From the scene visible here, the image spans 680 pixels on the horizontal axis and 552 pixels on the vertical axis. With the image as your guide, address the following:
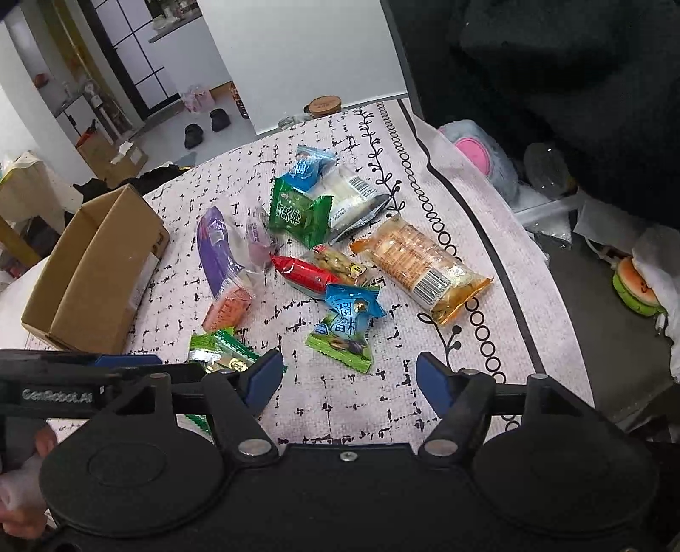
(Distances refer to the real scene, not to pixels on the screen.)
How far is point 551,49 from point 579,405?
0.22 meters

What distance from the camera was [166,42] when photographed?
1.61 metres

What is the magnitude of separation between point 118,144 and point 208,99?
1146 mm

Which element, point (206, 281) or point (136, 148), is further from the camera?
point (136, 148)

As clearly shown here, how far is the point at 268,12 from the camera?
0.88 meters

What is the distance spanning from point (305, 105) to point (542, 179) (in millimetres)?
1243

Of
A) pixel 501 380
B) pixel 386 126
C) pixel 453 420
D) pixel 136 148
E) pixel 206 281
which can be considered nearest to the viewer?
pixel 453 420

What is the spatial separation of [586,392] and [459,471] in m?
0.18

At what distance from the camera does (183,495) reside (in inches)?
1.50

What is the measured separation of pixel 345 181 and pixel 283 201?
6.3cm

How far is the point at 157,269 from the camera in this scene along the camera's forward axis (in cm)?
35.5

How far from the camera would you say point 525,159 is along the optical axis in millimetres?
302

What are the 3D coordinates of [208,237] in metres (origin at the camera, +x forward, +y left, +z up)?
(0.308, 0.148, 0.044)

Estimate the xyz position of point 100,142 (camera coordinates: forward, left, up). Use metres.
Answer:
(1.449, 1.632, 0.902)

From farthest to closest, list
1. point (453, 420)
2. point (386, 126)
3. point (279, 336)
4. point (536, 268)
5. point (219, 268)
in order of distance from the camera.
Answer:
point (386, 126) > point (219, 268) > point (279, 336) > point (536, 268) > point (453, 420)

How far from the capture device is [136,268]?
312mm

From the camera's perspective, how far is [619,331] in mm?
200

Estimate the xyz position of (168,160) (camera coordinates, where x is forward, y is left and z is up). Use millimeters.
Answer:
(1648, 1131, 745)

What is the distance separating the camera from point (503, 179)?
9.93 inches

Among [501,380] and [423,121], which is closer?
[501,380]

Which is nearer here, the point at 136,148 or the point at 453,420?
the point at 453,420

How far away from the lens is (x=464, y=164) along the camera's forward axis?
0.25 metres

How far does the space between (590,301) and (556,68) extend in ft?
0.64
